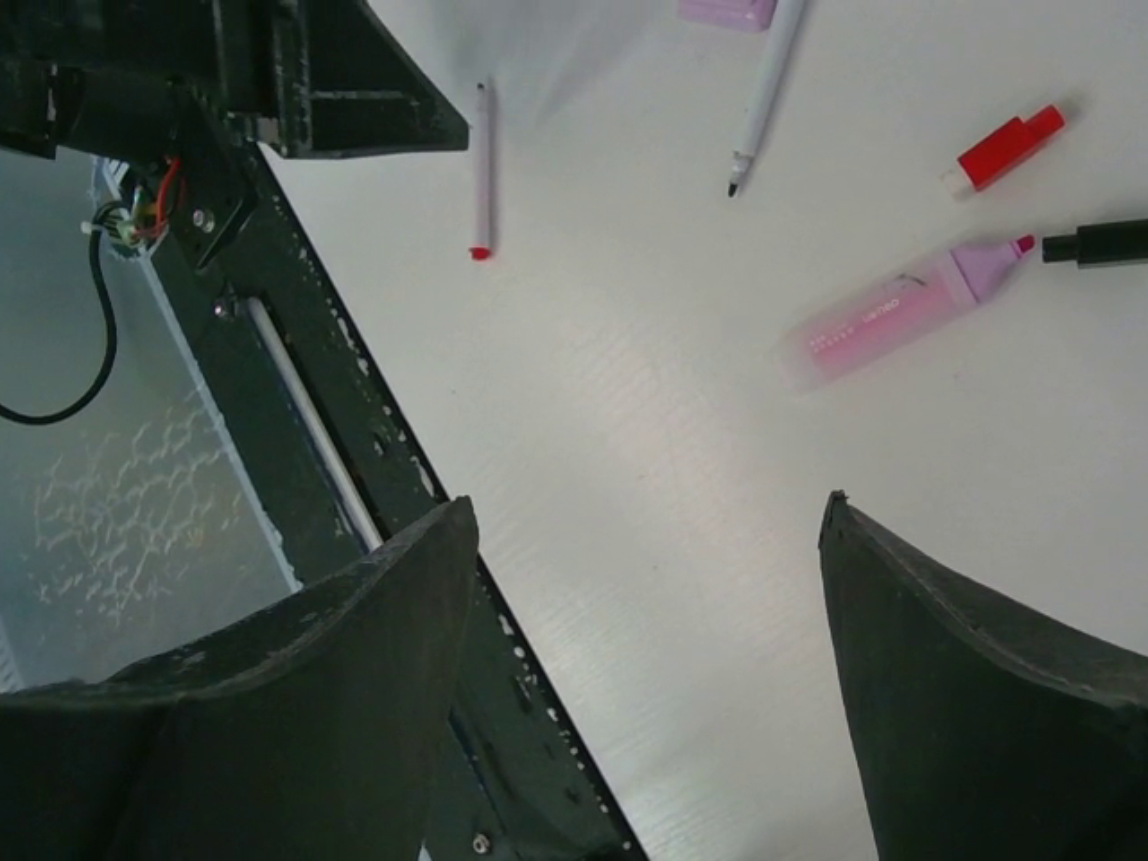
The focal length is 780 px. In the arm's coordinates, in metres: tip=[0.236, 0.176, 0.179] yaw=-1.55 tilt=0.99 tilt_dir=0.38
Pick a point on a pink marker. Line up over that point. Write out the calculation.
Pink marker: pixel (852, 332)
Where the gripper would land: (858, 475)
Gap right in the picture ≈ 0.001 m
Gap up in the picture ≈ 0.055 m
Picture right, in the arm's axes = (cos(yaw), sin(yaw)) = (cos(-1.55), sin(-1.55)) = (0.021, -1.000)
Picture up, in the arm's axes = (-sin(yaw), cos(yaw)) = (1.000, 0.021)
Move = gap right × picture right + gap up × picture up = 0.001 × (0.021, -1.000) + 0.055 × (1.000, 0.021) = (0.055, 0.000) m
Goal = tip + move = (0.236, 0.176) + (0.055, 0.000) = (0.291, 0.176) m
Distance to move = √(0.055² + 0.000²) = 0.055 m
Lined up before the move (within 0.02 m)? 0.055 ≥ 0.02, so no
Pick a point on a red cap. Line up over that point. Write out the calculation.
Red cap: pixel (1010, 144)
Where the gripper would land: (858, 475)
Gap right in the picture ≈ 0.055 m
Gap up in the picture ≈ 0.115 m
Picture right, in the arm's axes = (cos(yaw), sin(yaw)) = (cos(-1.55), sin(-1.55)) = (0.021, -1.000)
Picture up, in the arm's axes = (-sin(yaw), cos(yaw)) = (1.000, 0.021)
Move = gap right × picture right + gap up × picture up = 0.055 × (0.021, -1.000) + 0.115 × (1.000, 0.021) = (0.116, -0.053) m
Goal = tip + move = (0.236, 0.176) + (0.116, -0.053) = (0.352, 0.123) m
Distance to move = √(0.116² + (-0.053)²) = 0.128 m
Lined up before the move (within 0.02 m)? 0.128 ≥ 0.02, so no
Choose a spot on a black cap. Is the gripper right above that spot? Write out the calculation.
Black cap: pixel (1116, 243)
Where the gripper would land: (858, 475)
Gap right in the picture ≈ 0.087 m
Gap up in the picture ≈ 0.078 m
Picture right, in the arm's axes = (cos(yaw), sin(yaw)) = (cos(-1.55), sin(-1.55)) = (0.021, -1.000)
Picture up, in the arm's axes = (-sin(yaw), cos(yaw)) = (1.000, 0.021)
Move = gap right × picture right + gap up × picture up = 0.087 × (0.021, -1.000) + 0.078 × (1.000, 0.021) = (0.080, -0.085) m
Goal = tip + move = (0.236, 0.176) + (0.080, -0.085) = (0.316, 0.091) m
Distance to move = √(0.080² + (-0.085)²) = 0.117 m
Lined up (within 0.02 m)? 0.117 ≥ 0.02, so no
